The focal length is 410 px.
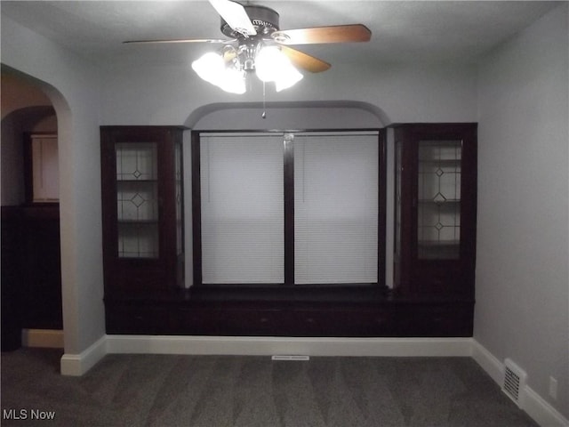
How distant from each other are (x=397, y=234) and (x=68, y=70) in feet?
10.5

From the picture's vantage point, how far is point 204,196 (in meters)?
4.22

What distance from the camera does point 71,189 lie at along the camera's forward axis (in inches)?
133

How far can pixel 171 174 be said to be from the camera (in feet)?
12.5

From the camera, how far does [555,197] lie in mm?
2543

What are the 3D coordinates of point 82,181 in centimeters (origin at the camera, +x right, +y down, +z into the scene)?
(-172, -28, 351)

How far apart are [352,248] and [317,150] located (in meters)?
1.05

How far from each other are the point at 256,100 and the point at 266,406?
2.55 metres

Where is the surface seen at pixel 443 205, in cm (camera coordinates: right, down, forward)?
(146, -8, 380)

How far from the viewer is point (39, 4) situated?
2469 millimetres

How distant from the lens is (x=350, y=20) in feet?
8.94

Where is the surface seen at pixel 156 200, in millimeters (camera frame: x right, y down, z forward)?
(-1207, -122, 3904)

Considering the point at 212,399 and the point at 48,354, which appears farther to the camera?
the point at 48,354

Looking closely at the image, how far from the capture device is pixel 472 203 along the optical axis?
369cm

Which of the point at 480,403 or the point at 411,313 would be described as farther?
the point at 411,313

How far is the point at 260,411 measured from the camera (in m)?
2.90

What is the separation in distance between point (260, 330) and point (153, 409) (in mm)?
1200

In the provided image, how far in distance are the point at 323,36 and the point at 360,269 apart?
269 centimetres

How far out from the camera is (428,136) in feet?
12.3

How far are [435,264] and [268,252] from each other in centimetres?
162
